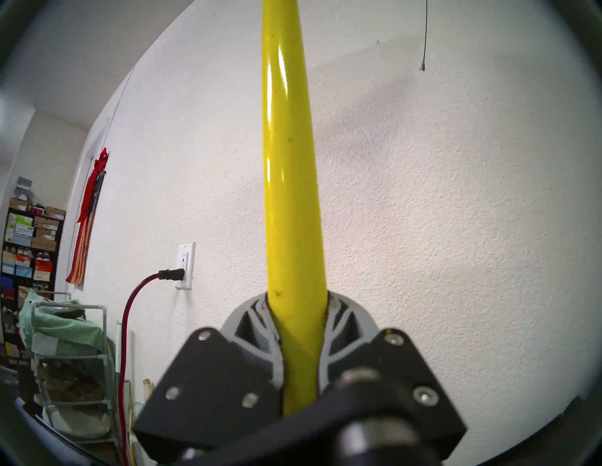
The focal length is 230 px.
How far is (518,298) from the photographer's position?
211mm

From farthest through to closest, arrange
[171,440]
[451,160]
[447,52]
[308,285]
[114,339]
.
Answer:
[114,339] > [447,52] > [451,160] > [308,285] > [171,440]

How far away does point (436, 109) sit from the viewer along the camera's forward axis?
304mm

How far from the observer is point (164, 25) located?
1.490 meters

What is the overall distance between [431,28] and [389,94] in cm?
16.4

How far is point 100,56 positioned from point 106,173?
4.900 ft

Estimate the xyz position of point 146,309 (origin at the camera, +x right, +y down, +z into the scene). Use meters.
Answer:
(-0.444, 0.239, 0.621)

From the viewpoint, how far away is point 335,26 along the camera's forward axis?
45.1 centimetres

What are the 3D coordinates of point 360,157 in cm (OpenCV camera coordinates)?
(9.9, -11.3, 35.6)

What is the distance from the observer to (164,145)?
79.0cm

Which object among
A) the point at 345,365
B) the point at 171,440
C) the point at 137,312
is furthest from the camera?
the point at 137,312

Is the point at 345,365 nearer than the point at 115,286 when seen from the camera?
Yes

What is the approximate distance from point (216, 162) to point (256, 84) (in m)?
0.223

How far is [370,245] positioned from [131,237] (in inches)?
33.47

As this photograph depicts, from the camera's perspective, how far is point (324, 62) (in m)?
0.443

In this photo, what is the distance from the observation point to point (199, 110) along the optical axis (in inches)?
27.49

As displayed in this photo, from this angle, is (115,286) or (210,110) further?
(115,286)

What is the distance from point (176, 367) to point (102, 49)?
2.824 meters

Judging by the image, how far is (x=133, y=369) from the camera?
0.610 meters

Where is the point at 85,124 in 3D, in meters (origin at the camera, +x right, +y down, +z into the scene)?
(-2.800, -1.370, 2.446)

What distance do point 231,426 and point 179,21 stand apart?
7.119 feet

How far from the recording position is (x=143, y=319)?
0.622 meters

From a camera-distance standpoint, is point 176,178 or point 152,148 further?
point 152,148
